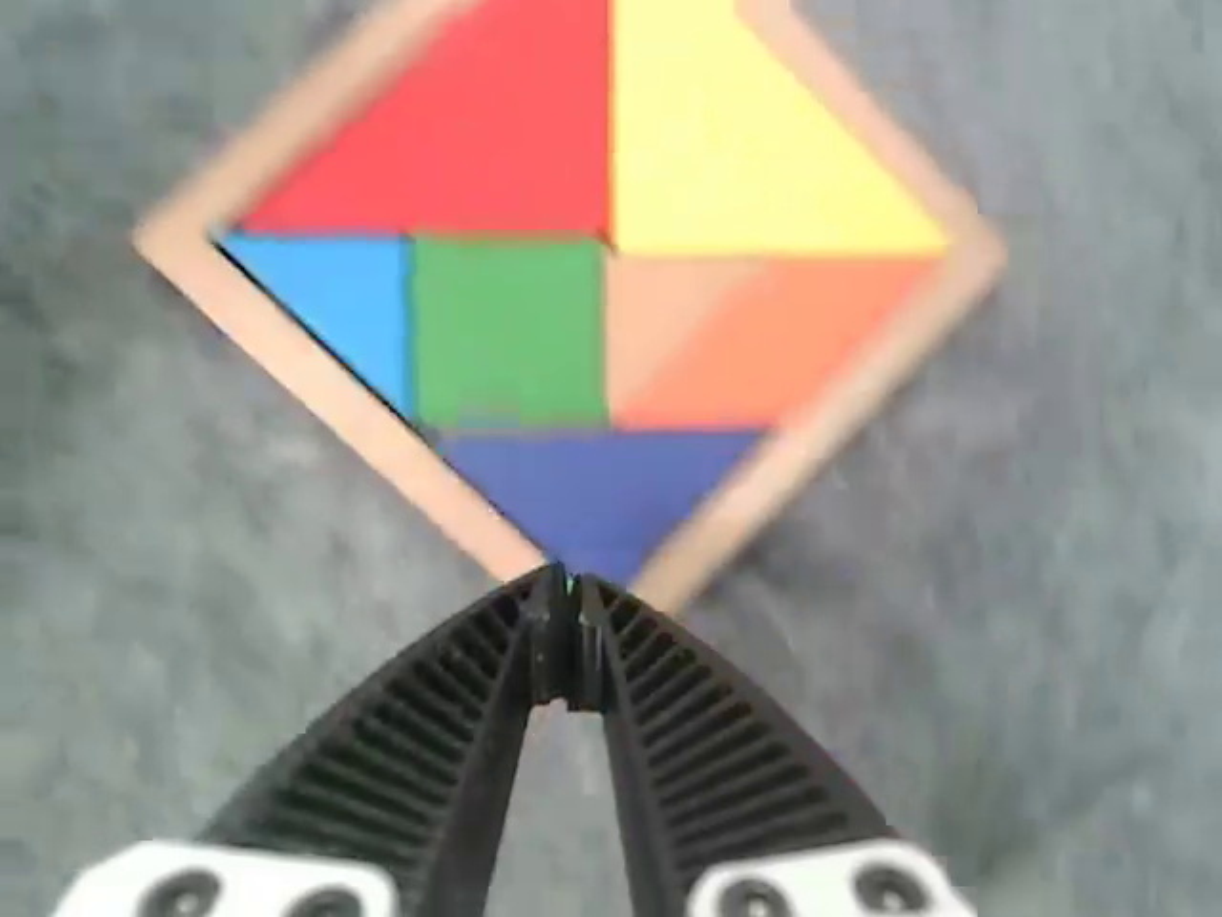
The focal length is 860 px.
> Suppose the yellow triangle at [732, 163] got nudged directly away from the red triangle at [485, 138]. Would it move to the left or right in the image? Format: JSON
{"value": "right"}
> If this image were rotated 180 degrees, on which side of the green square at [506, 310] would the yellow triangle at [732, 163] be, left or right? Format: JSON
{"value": "left"}
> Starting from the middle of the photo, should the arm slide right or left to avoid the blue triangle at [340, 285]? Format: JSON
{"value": "right"}
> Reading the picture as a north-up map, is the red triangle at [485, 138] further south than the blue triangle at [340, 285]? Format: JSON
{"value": "no"}
